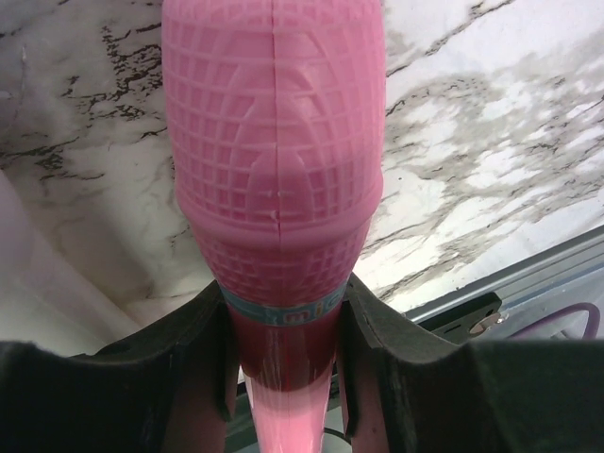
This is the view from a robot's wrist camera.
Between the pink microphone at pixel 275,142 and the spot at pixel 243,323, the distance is 5.4 centimeters.
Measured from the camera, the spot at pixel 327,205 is 6.7 centimeters away.
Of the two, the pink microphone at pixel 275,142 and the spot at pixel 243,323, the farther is the spot at pixel 243,323.
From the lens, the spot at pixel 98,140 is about 9.1 centimeters away.
